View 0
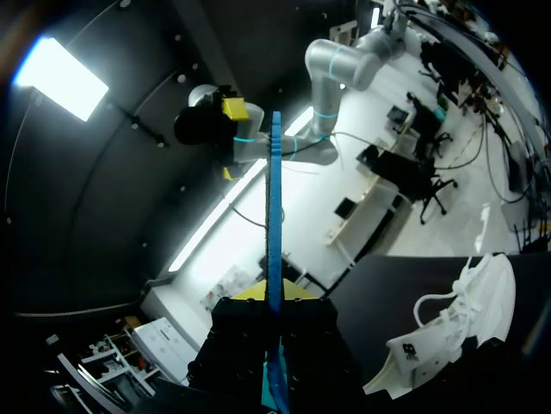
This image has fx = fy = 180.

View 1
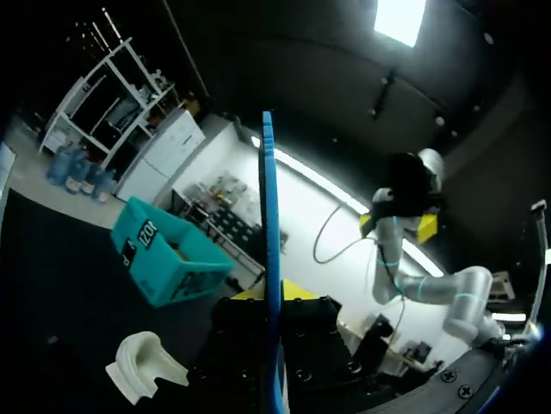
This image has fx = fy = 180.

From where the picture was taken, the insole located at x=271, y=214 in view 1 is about 0.08 metres away.
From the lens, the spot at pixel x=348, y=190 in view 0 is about 3.11 metres away.
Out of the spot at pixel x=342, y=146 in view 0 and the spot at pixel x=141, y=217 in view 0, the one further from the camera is the spot at pixel x=342, y=146 in view 0.
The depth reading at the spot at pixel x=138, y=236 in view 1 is 0.37 metres.
